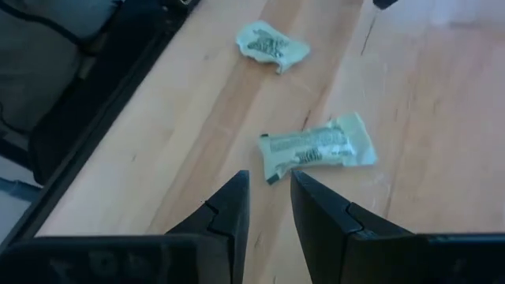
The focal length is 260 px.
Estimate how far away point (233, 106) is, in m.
0.170
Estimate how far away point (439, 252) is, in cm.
3.5
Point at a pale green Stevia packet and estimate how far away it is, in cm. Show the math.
Position in the image: (335, 144)
Edges: (263, 158), (369, 137)
Apparent size = sqrt((369 - 263)^2 + (158 - 137)^2) = 108 px
Actual size ≈ 5.7 cm
Depth = focal length * actual size / apparent size = 260 * 5.7 / 108 = 13.7 cm
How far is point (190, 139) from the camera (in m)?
0.165
